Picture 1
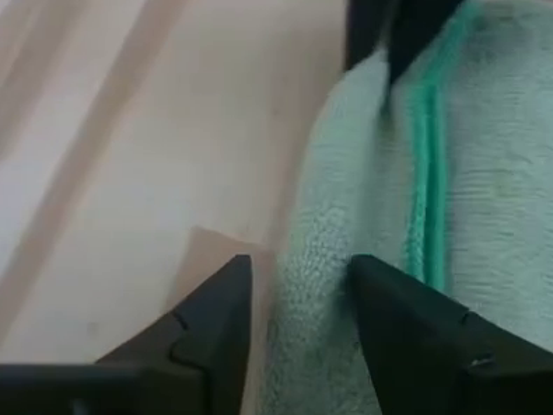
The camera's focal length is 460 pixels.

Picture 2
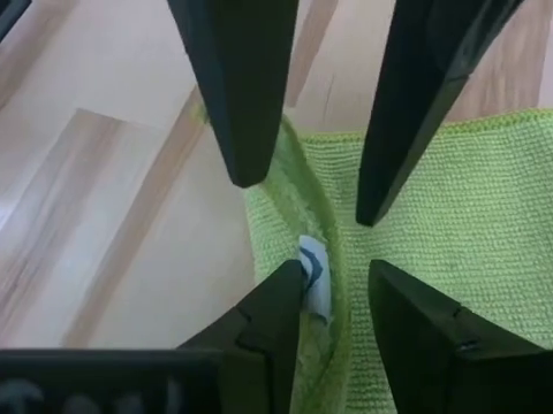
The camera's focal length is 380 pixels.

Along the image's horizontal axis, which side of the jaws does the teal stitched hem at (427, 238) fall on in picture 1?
Right
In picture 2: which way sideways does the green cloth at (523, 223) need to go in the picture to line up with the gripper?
Left
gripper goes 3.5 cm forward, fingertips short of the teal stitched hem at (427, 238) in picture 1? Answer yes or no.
No
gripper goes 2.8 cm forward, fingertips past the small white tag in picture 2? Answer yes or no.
Yes
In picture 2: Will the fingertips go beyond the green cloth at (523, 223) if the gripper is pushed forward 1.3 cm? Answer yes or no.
No
